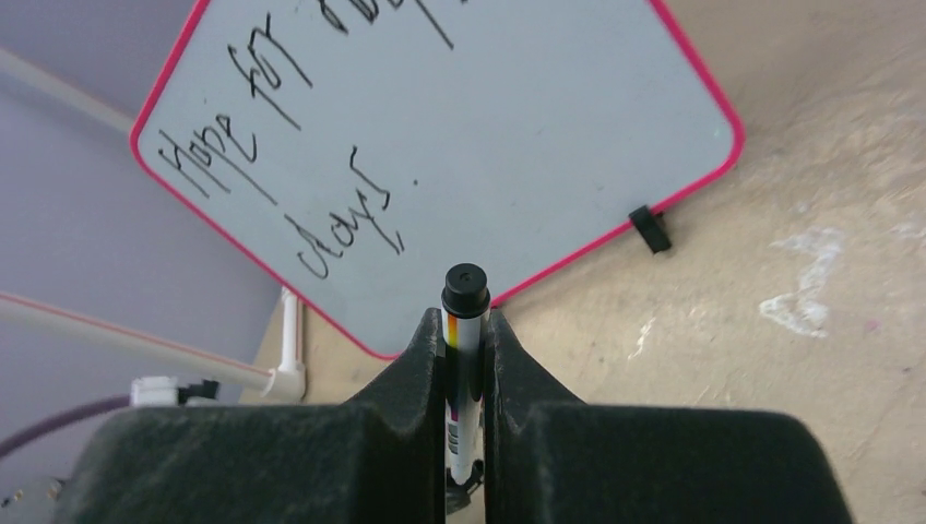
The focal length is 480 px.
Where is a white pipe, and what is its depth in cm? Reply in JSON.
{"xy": [24, 310], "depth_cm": 41.2}
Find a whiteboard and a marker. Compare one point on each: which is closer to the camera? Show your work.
Whiteboard: pixel (396, 139), depth ≈ 30.6 cm
Marker: pixel (464, 297), depth ≈ 10.4 cm
Comparison: 10.4 < 30.6
Closer to the camera: marker
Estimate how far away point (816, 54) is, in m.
0.288
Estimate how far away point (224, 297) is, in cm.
76.4
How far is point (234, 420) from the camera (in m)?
0.034
